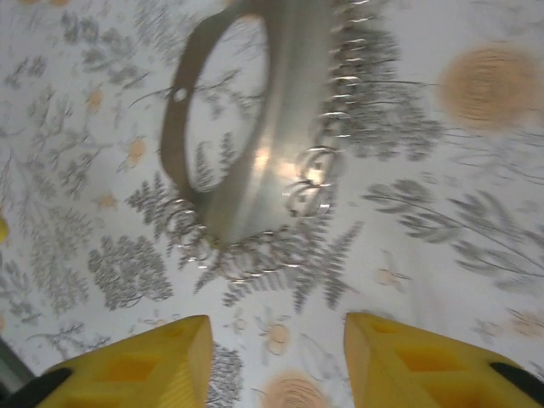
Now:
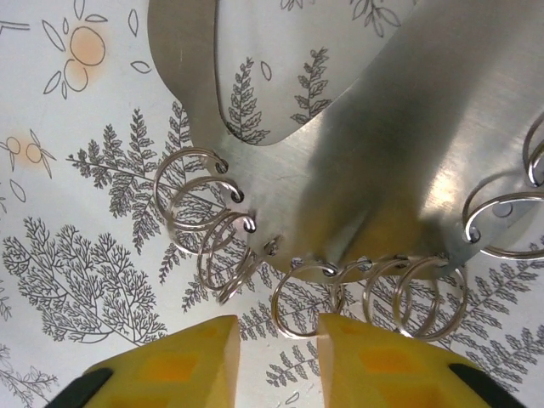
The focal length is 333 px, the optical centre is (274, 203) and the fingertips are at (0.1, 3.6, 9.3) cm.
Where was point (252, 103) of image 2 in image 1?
[204, 160]
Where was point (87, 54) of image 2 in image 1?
[137, 151]
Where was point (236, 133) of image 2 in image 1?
[196, 188]
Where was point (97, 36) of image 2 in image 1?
[142, 143]
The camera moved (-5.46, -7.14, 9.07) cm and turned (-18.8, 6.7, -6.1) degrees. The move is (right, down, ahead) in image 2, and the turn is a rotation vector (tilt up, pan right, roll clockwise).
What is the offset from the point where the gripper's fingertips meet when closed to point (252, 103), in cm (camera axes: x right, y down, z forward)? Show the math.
Match in image 1: (204, 160)
Lens distortion: small
With the camera's turn undone = (204, 160) rotated by (18.8, -6.7, 6.1) degrees = (164, 25)
Shift in x = 164 - 252 = -88 px
Pixels from centre = 164 - 274 = -110 px
Depth = (focal length · move right - pixels from centre · move ahead) / shift = (333 · (-5.46) - (-110) · 9.07) / (-88) = (-1818.18 - (-997.7)) / (-88) = -820.48 / (-88) = 9.3 cm
Right of the camera = (x - centre x) · depth / focal length = (252 - 274) · 9.3 / 333 = -0.6 cm
Down from the camera = (y - centre y) · depth / focal length = (103 - 203) · 9.3 / 333 = -2.8 cm
Offset = (right, down, depth) - fingertips = (-0.6, -2.8, 9.3) - (0.1, 3.6, 9.3) = (-0.7, -6.4, 0.0) cm
Between the fingers? no
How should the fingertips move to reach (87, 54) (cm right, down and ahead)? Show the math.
Match in image 1: (137, 151)
Lens distortion: small
With the camera's turn undone = (137, 151) rotated by (18.8, -6.7, 6.1) degrees = (81, 0)
Shift in y = 0 - 54 = -54 px
Pixels from centre = 0 - 203 = -203 px
Depth = (focal length · move down - pixels from centre · move ahead) / shift = (333 · (-7.14) - (-203) · 9.07) / (-54) = (-2377.62 - (-1841.21)) / (-54) = -536.41 / (-54) = 9.9 cm
Right of the camera = (x - centre x) · depth / focal length = (87 - 274) · 9.9 / 333 = -5.6 cm
Down from the camera = (y - centre y) · depth / focal length = (54 - 203) · 9.9 / 333 = -4.4 cm
Offset = (right, down, depth) - fingertips = (-5.6, -4.4, 9.9) - (0.1, 3.6, 9.3) = (-5.7, -8.0, 0.6) cm
Between the fingers? no
